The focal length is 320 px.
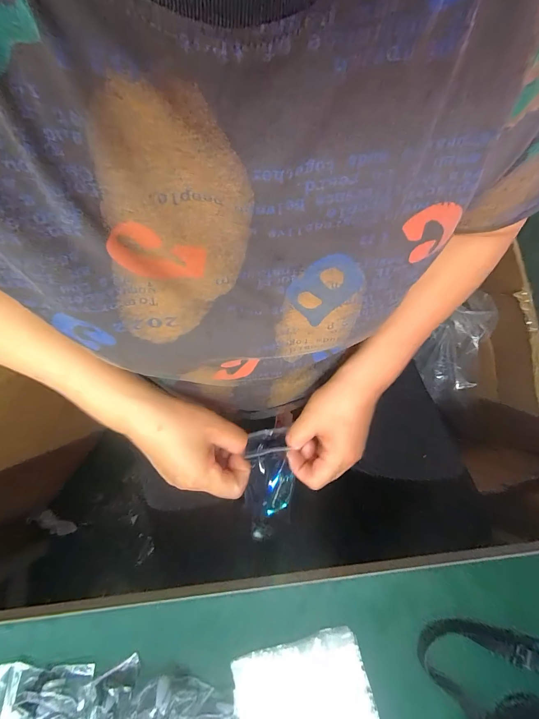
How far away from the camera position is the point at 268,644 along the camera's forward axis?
0.825ft

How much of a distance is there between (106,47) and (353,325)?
7.53 inches

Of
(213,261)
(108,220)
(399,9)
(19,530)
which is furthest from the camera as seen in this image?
(19,530)

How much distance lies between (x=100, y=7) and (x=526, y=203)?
11.84 inches

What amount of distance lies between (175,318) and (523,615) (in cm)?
36.7

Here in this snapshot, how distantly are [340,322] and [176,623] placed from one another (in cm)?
27.5

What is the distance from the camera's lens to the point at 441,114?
0.139 metres

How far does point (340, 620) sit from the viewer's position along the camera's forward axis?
25.6 centimetres

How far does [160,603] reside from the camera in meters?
0.262

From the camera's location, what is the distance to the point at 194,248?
16.5cm

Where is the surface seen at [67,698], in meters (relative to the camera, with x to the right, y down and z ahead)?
(-0.151, 0.253, 0.236)

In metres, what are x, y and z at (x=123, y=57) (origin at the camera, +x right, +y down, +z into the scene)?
(-0.048, -0.099, 0.103)

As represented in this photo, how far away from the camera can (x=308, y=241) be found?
17.7cm

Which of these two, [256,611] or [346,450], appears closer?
[256,611]

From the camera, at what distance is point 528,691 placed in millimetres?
246

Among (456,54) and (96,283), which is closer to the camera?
(456,54)

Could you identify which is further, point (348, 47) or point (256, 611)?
point (256, 611)

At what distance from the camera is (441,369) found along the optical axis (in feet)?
2.549

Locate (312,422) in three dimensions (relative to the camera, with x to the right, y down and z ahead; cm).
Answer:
(4.5, 6.6, 32.9)

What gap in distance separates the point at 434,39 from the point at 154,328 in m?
0.186

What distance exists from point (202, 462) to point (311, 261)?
7.80 inches

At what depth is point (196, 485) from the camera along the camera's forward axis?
0.935 feet

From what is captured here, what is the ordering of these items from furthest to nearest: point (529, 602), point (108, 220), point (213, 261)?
1. point (529, 602)
2. point (213, 261)
3. point (108, 220)
